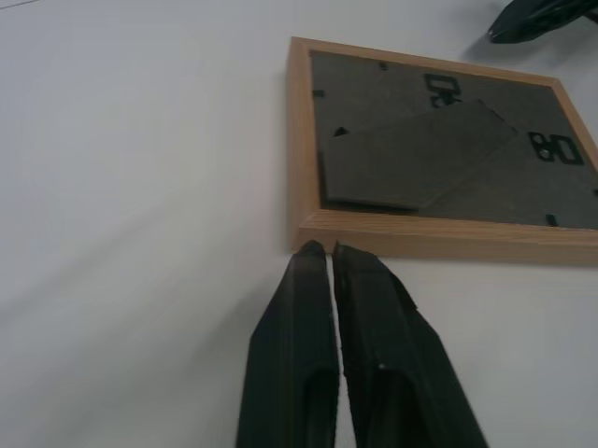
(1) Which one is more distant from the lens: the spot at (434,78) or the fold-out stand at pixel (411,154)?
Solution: the spot at (434,78)
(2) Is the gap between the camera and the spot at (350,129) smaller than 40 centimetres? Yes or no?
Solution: yes
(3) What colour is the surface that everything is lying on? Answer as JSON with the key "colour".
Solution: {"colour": "white"}
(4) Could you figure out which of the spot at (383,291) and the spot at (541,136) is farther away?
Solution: the spot at (541,136)
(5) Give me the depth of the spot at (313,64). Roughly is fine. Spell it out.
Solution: eighteen centimetres
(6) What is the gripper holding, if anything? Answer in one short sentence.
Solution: The gripper does not appear to be holding anything.
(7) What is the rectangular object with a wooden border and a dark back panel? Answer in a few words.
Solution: A picture frame, face down
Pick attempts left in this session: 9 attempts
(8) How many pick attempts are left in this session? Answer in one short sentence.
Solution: There are 9 attempts left.
